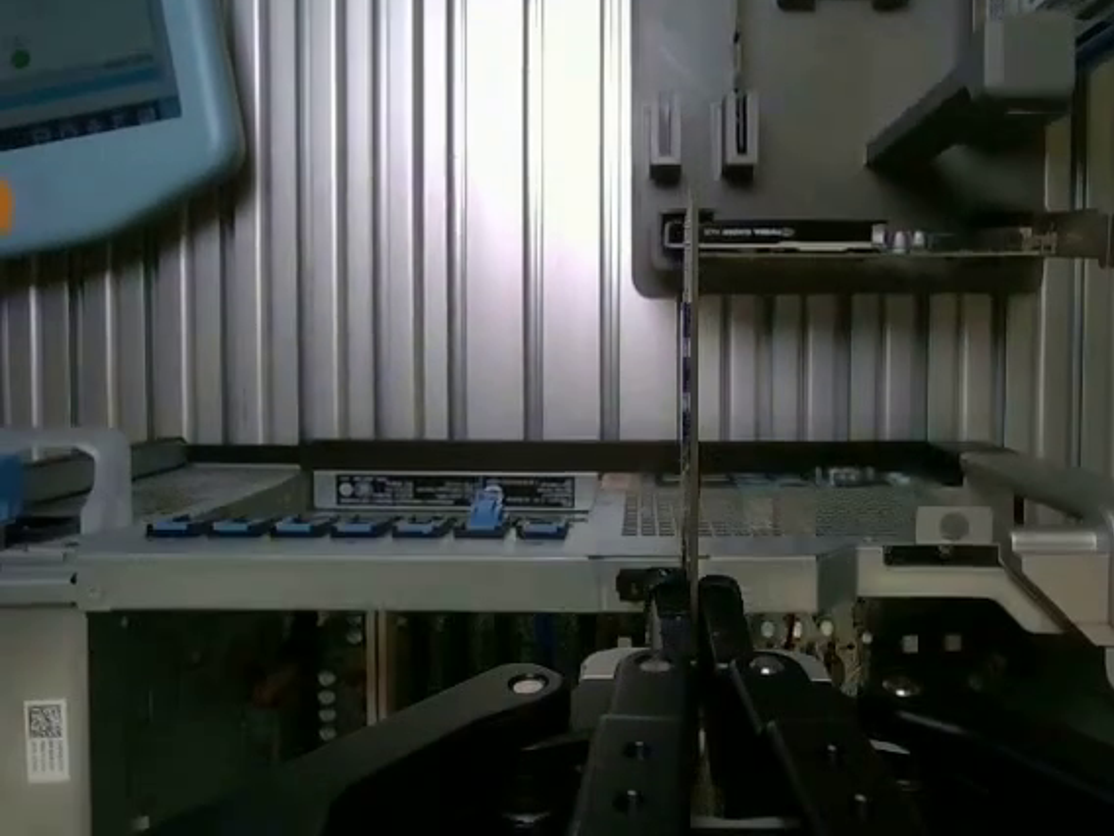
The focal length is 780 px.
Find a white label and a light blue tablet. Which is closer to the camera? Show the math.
White label: at (46, 717), depth ≈ 23.6 cm
Light blue tablet: at (120, 108), depth ≈ 35.7 cm
Comparison: 23.6 < 35.7
Answer: white label
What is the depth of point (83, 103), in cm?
35.7
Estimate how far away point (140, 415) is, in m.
0.40
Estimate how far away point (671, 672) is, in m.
0.11
